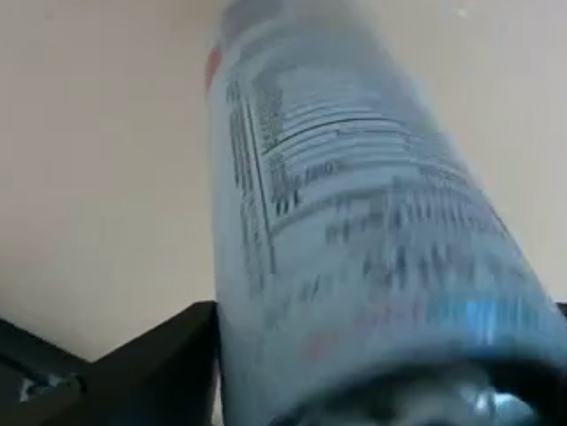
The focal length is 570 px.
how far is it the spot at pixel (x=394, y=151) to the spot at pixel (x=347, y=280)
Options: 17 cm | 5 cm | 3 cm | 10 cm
3 cm
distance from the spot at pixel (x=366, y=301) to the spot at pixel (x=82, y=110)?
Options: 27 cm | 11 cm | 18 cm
18 cm
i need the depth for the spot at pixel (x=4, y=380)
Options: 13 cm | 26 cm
26 cm
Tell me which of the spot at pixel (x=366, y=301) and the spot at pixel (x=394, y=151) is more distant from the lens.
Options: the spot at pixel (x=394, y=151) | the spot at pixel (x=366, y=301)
the spot at pixel (x=394, y=151)
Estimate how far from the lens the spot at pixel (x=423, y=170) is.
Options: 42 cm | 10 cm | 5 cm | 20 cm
10 cm
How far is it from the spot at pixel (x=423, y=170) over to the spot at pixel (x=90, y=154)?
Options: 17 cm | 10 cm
17 cm
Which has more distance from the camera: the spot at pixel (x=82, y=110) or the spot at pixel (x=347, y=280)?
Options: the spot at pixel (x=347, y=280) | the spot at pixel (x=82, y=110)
the spot at pixel (x=82, y=110)
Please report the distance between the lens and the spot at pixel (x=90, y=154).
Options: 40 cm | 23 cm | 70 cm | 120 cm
23 cm
